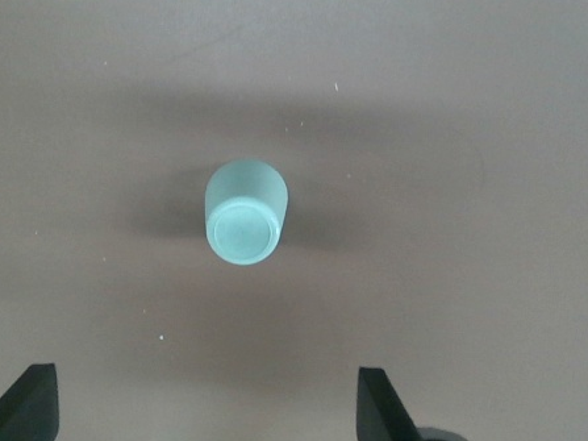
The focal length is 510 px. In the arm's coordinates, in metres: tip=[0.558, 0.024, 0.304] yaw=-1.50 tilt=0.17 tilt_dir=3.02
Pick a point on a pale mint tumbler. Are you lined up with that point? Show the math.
Pale mint tumbler: at (246, 212)
Going straight down, the gripper lands at: (240, 176)
Offset right in the picture: about 0.006 m
Offset up in the picture: about -0.017 m
Picture right, in the arm's axes = (cos(yaw), sin(yaw)) = (cos(-1.50), sin(-1.50)) = (0.071, -0.997)
Picture up, in the arm's axes = (-sin(yaw), cos(yaw)) = (0.997, 0.071)
Move = offset right * picture right + offset up * picture up = 0.006 * (0.071, -0.997) + (-0.017) * (0.997, 0.071) = (-0.017, -0.007) m
New position = tip + move = (0.558, 0.024) + (-0.017, -0.007) = (0.541, 0.017) m
Length of the move = sqrt((-0.017)^2 + (-0.007)^2) = 0.018 m
Lined up (within 0.02 m)? 0.018 < 0.02, so yes
